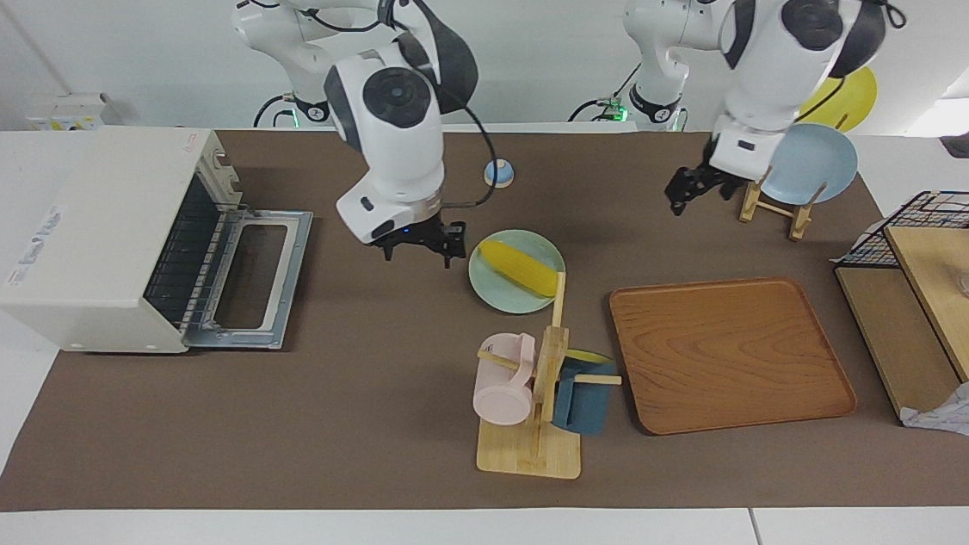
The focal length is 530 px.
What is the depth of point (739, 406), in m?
0.874
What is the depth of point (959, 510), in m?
0.797
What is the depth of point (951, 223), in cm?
91.5
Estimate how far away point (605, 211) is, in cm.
111.5
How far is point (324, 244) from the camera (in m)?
1.052
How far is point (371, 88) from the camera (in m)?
0.521
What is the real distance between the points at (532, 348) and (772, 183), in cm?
71.7
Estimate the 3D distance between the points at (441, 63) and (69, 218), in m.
0.656
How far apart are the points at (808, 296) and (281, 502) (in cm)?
97.8
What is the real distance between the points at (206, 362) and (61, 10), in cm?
138.9
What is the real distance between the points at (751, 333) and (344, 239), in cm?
78.7
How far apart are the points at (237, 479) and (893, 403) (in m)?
1.065
